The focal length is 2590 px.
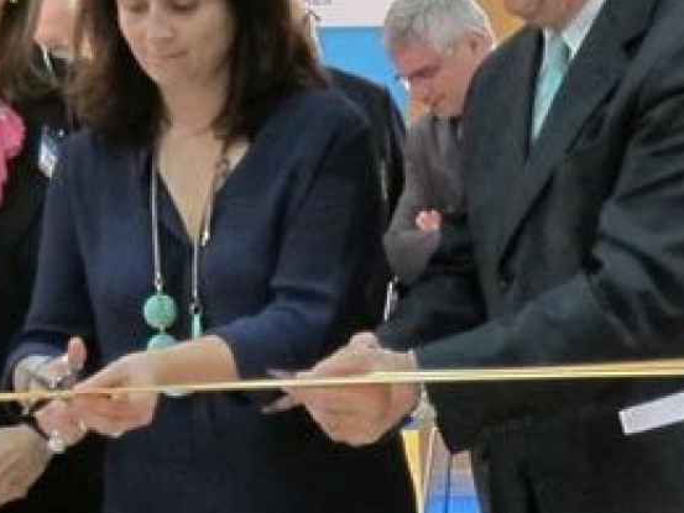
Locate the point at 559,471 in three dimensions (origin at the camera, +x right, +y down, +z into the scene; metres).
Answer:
(0.23, 0.23, 2.74)

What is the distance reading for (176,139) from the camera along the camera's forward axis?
122 inches

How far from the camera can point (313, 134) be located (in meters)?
3.03

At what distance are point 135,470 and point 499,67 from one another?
64 cm

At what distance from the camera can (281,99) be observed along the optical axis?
3.07 metres

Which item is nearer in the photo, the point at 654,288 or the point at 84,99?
the point at 654,288

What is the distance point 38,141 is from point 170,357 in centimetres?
61

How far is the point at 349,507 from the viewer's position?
3016 millimetres

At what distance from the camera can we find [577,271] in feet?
8.94

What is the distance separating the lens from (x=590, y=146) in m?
2.71

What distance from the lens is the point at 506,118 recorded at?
2861mm

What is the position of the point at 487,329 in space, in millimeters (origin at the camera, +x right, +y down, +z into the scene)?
(151, 76, 2679)

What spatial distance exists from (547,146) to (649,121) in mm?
126

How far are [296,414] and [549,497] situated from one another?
0.37m

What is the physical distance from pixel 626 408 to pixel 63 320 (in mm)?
783

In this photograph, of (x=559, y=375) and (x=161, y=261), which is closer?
(x=559, y=375)

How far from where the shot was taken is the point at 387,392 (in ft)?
8.98

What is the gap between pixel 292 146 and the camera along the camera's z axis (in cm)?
302

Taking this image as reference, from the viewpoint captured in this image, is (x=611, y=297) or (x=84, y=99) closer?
(x=611, y=297)

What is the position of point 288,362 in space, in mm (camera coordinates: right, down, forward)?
(-60, 121, 2938)

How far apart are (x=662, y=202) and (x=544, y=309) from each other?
0.16 metres
